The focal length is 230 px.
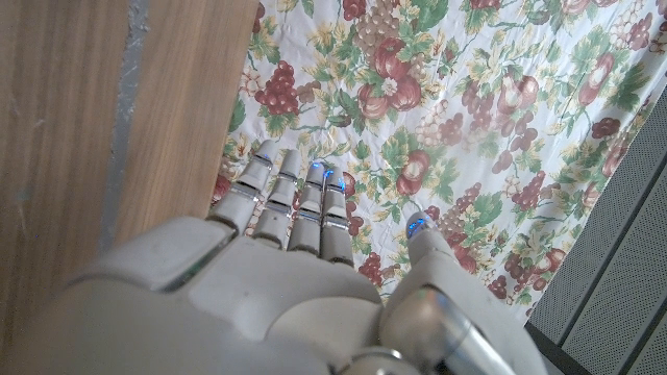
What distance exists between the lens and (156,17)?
0.646 ft

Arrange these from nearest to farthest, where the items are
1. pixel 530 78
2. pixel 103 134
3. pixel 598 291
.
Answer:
pixel 103 134
pixel 530 78
pixel 598 291

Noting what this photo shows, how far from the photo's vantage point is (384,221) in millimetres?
532

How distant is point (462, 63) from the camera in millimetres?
459

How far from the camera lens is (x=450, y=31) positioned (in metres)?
0.443

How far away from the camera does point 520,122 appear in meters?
0.502

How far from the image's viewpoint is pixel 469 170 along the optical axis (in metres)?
0.518

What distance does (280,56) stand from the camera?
430 millimetres

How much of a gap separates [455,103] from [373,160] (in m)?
0.198

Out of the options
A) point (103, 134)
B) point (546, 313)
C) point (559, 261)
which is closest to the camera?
point (103, 134)

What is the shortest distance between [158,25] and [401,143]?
0.408 metres

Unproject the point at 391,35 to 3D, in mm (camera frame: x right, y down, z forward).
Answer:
(100, -277, 437)

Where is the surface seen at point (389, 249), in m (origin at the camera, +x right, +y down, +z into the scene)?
(0.122, 0.117, 0.552)

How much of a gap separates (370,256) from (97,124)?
1.614 feet

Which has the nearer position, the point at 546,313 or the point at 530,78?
the point at 530,78

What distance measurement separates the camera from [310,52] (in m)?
0.432

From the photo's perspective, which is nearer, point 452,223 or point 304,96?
point 304,96

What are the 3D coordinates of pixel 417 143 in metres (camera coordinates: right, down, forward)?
(0.168, -0.103, 0.492)

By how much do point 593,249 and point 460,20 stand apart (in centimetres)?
122.8

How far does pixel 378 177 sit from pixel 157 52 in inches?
15.55

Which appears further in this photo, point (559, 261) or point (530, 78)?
point (559, 261)

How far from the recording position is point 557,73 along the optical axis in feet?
1.573

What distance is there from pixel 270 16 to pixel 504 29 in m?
0.443
